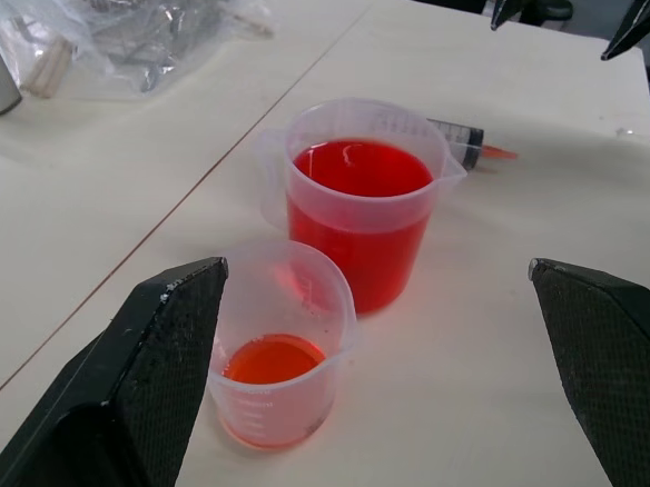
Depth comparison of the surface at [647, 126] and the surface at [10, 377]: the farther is the surface at [647, 126].
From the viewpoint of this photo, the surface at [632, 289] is 0.072 m away.
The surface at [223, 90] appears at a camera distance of 0.420 m.
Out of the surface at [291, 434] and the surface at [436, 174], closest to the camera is the surface at [291, 434].
